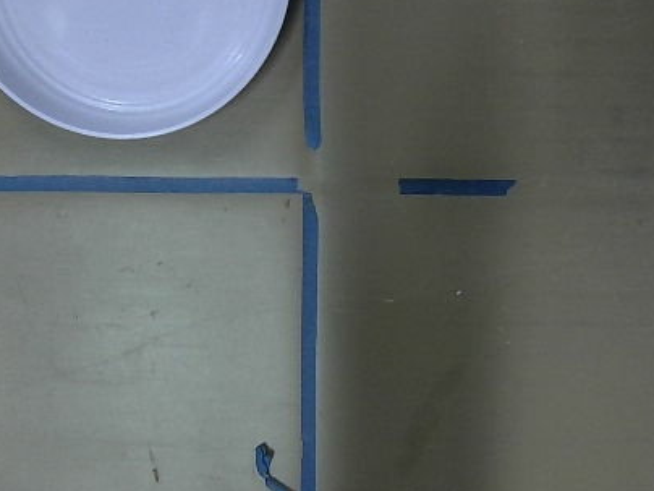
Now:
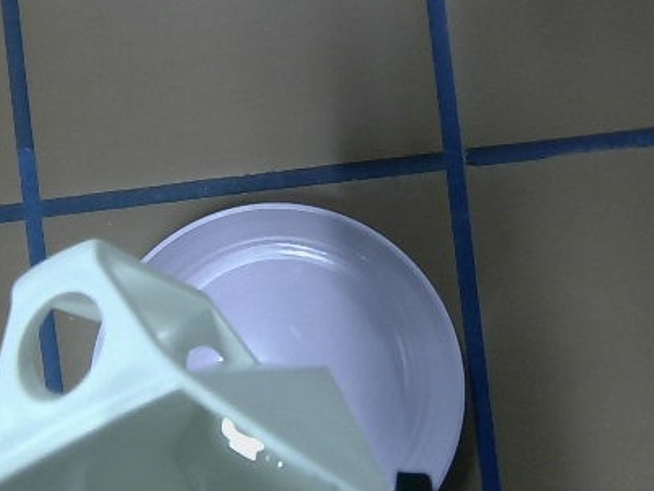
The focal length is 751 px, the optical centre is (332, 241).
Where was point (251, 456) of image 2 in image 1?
out of view
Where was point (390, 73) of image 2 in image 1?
out of view
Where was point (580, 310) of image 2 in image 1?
out of view
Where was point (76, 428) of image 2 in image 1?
out of view
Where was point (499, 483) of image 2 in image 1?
[318, 94]
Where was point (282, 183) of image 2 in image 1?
out of view
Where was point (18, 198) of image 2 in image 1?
out of view
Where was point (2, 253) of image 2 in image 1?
out of view
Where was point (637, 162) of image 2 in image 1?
out of view
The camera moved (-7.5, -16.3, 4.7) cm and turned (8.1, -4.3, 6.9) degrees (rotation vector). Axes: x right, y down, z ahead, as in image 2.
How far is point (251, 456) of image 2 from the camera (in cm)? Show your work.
Match in image 1: out of view, so can't triangulate
Estimated depth ≈ 21.4 cm
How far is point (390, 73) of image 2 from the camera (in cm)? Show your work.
Match in image 1: out of view, so can't triangulate
Estimated depth ≈ 42.6 cm
